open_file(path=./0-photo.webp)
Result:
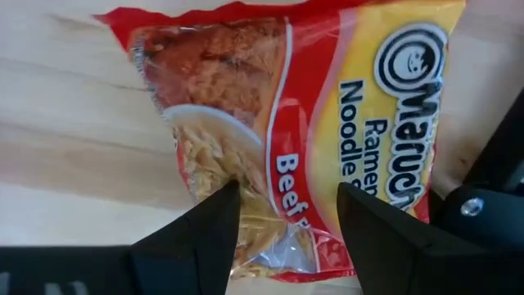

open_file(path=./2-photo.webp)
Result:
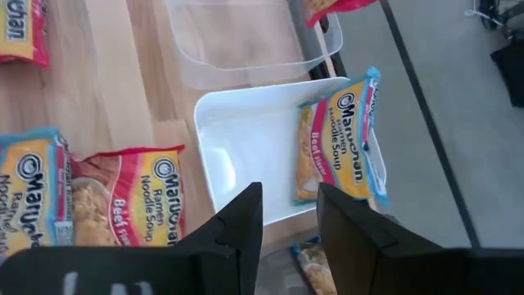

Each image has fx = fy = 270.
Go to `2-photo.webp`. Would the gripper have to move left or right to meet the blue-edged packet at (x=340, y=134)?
right
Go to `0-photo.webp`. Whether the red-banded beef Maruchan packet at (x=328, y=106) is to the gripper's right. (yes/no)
yes
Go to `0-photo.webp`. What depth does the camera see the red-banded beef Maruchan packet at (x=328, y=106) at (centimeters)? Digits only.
9.5
